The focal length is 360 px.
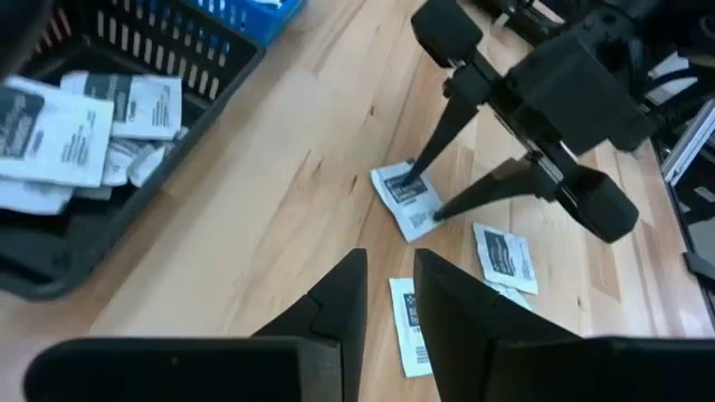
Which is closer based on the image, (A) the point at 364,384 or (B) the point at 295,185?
(A) the point at 364,384

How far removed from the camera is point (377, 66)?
0.328 m

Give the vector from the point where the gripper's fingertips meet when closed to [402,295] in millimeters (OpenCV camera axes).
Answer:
(16, 37, 115)

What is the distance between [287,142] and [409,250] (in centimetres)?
10.9

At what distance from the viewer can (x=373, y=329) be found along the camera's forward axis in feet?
0.677

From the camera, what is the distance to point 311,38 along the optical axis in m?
0.306

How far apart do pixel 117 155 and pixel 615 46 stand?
0.871ft

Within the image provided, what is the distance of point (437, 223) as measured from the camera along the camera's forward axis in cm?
26.7

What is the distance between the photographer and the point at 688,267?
411 mm

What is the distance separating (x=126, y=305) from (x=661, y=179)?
63.8 centimetres

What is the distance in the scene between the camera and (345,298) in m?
0.073

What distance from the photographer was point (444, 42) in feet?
0.743

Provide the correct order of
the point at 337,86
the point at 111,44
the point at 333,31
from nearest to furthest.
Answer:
the point at 111,44
the point at 337,86
the point at 333,31

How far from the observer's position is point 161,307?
16.5 cm

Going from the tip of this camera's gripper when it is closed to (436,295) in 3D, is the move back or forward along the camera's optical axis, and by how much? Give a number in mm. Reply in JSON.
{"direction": "back", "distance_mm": 25}

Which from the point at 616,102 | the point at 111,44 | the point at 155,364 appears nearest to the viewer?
the point at 155,364

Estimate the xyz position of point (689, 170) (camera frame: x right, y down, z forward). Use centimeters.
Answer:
(54.4, -5.6, 59.0)

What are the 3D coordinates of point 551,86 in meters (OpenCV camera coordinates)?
(0.096, -0.059, 0.181)

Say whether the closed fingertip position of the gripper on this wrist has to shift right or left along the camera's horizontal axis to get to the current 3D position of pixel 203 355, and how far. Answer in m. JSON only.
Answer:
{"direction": "left", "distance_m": 0.025}

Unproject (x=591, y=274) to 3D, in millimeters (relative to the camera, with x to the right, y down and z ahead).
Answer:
(209, 63, 323)

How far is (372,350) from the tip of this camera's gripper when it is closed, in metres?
0.110

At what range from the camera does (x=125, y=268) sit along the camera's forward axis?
166mm

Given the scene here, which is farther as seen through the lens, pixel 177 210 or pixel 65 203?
pixel 177 210

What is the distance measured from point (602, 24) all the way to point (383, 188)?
0.522ft

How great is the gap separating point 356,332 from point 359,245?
0.156 m

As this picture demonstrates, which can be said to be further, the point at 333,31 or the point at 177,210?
the point at 333,31

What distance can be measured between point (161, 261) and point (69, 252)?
3.6 centimetres
